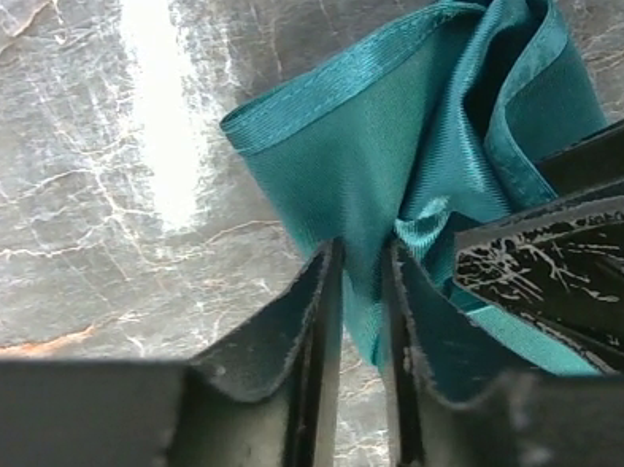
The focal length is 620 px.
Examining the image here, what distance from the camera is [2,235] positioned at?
0.170m

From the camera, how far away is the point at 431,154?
13.8 centimetres

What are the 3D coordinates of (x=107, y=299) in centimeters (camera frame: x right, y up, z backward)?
(-5.6, -1.8, -17.9)

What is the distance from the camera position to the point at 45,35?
149 millimetres

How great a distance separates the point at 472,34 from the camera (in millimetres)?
132

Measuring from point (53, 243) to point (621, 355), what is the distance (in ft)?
0.460

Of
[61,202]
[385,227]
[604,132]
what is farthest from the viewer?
[61,202]

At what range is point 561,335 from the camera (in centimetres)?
11.9

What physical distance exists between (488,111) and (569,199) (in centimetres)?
3.6

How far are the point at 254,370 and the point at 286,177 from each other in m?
0.076

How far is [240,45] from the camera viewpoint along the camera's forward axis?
15.1 centimetres

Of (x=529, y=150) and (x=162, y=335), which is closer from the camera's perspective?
(x=529, y=150)

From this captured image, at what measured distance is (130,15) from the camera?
5.80 inches

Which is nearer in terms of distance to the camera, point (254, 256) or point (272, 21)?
point (272, 21)

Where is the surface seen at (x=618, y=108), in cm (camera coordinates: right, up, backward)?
(8.4, 3.4, -16.1)

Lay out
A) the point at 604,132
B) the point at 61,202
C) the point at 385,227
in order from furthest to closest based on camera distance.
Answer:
the point at 61,202 → the point at 385,227 → the point at 604,132

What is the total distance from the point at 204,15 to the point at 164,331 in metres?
0.089

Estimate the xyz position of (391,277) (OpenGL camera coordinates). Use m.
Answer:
(0.016, -0.009, -0.125)

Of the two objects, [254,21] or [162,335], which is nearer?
[254,21]

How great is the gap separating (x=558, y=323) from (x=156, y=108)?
106 millimetres

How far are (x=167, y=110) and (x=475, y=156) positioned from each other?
0.254 ft

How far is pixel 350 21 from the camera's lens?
0.490 feet

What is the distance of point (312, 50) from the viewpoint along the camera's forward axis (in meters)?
0.152
